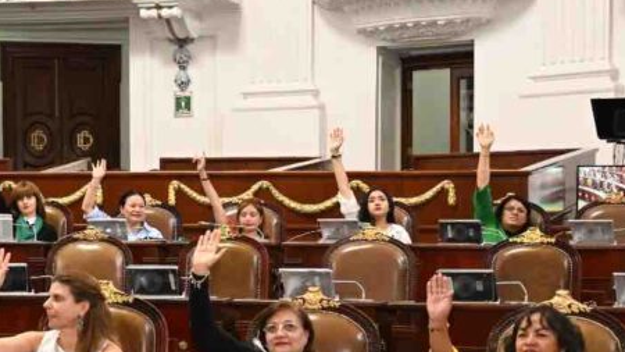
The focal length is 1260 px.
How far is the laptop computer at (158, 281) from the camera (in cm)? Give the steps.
Edge pixels: (125, 280), (182, 280)
Actual size ≈ 24.1 cm
Size in pixels = 182 - 125 = 57 px
Distance = focal length * actual size / size in pixels = 1260 * 24.1 / 57 = 532.7 cm
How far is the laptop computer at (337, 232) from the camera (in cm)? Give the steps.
Edge pixels: (318, 230), (362, 229)
Actual size ≈ 25.2 cm
Size in pixels = sqrt((362 - 318)^2 + (230 - 229)^2) = 44 px
Distance = focal length * actual size / size in pixels = 1260 * 25.2 / 44 = 721.6 cm
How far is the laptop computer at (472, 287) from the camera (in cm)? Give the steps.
Edge pixels: (439, 272), (493, 272)
Actual size ≈ 21.7 cm
Size in pixels = 493 - 439 = 54 px
Distance = focal length * actual size / size in pixels = 1260 * 21.7 / 54 = 506.3 cm
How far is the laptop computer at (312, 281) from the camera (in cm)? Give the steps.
Edge pixels: (280, 282), (334, 281)
Actual size ≈ 22.7 cm
Size in pixels = sqrt((334 - 280)^2 + (282 - 281)^2) = 54 px
Distance = focal length * actual size / size in pixels = 1260 * 22.7 / 54 = 529.7 cm
